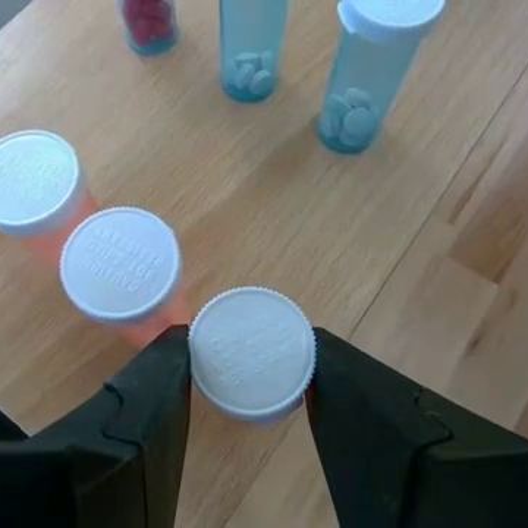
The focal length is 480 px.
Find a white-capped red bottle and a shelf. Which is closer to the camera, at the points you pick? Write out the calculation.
White-capped red bottle: pixel (250, 349), depth ≈ 9.5 cm
Shelf: pixel (443, 175), depth ≈ 17.2 cm
Depths: 9.5 < 17.2
Closer to the camera: white-capped red bottle
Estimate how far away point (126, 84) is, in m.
0.19
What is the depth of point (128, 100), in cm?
19.0
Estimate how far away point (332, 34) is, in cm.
19.5
